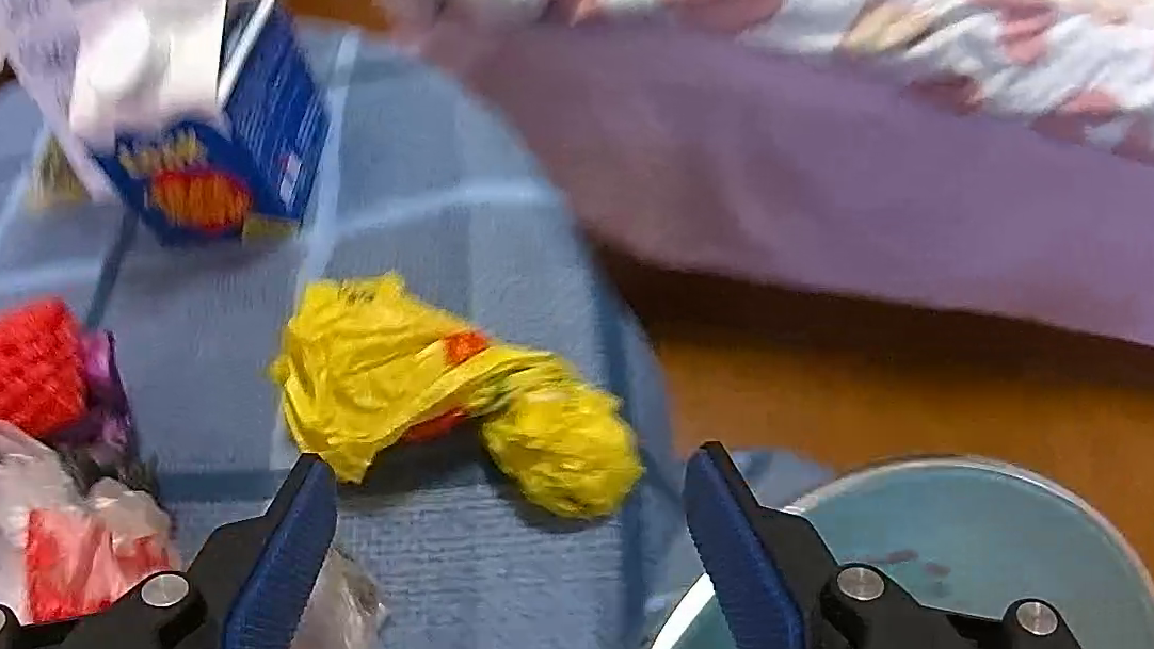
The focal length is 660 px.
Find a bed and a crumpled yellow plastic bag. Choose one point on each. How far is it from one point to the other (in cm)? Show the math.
Bed: at (885, 42), depth ~ 51.1 cm
Crumpled yellow plastic bag: at (448, 388), depth ~ 16.1 cm
Offset in the image plane ~ 45.4 cm
Depth offset = 51.1 - 16.1 = 35.0 cm
Total distance = sqrt(offset in the image plane**2 + depth offset**2) = sqrt(45.4**2 + 35.0**2) = 57.3 cm
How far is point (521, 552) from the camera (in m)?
0.16
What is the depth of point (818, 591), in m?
0.07
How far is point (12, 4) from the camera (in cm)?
19.7
